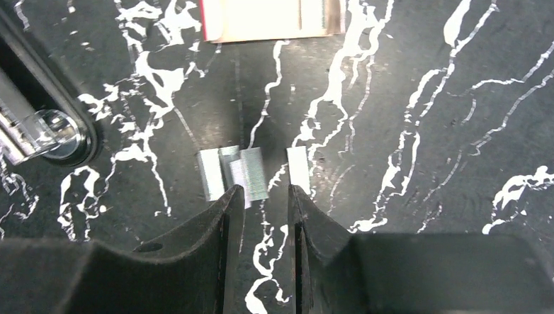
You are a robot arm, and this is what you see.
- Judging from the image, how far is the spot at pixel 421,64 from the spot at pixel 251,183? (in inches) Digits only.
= 5.1
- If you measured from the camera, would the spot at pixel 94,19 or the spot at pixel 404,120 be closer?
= spot at pixel 94,19
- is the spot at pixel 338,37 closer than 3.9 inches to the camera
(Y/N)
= N.
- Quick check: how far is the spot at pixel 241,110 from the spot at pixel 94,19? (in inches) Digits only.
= 3.7
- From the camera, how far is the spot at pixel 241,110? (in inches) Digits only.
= 7.4
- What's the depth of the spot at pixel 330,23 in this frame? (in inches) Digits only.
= 6.7
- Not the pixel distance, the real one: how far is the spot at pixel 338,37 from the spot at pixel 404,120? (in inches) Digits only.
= 2.6
